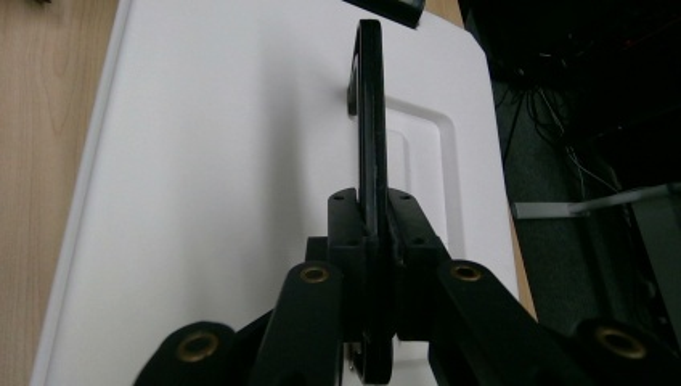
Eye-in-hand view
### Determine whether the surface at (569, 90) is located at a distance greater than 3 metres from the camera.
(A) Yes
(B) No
B

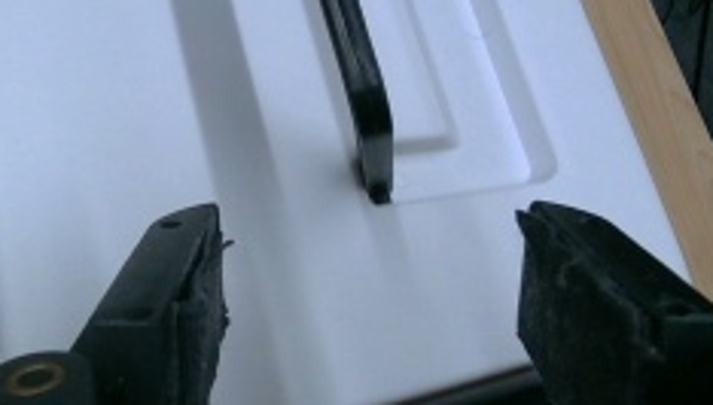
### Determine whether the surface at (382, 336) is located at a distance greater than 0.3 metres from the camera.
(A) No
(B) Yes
A

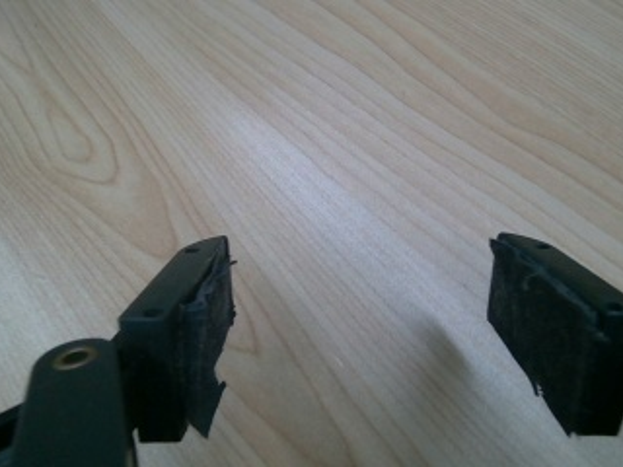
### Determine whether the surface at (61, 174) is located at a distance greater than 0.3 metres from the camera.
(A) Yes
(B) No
B

